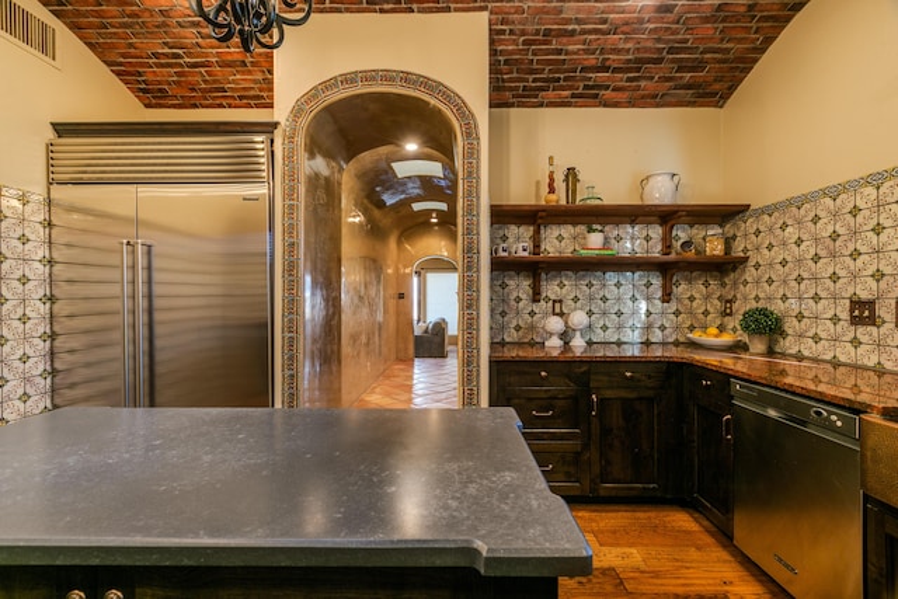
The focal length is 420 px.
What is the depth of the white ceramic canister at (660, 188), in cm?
301.4
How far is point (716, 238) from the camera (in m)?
2.97
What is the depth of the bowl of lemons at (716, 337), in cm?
283.0
